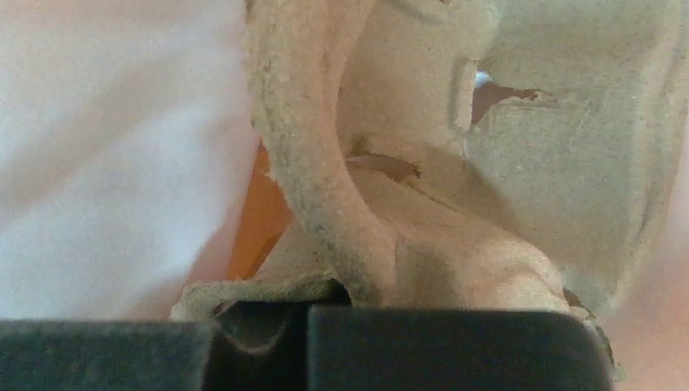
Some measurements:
Depth-wise, of point <234, 313> and point <552, 151>, the nearer is point <234, 313>.
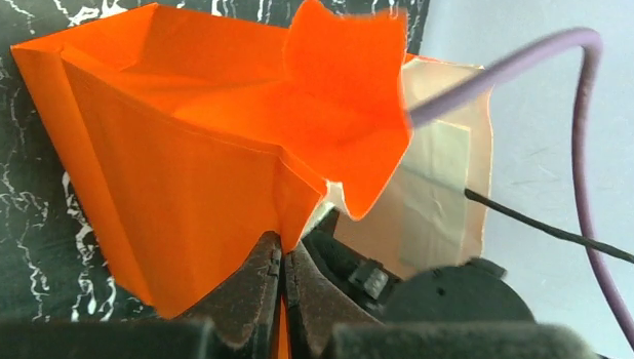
Depth-wise, of point <546, 130> and point <60, 123>, the nearer is point <60, 123>.
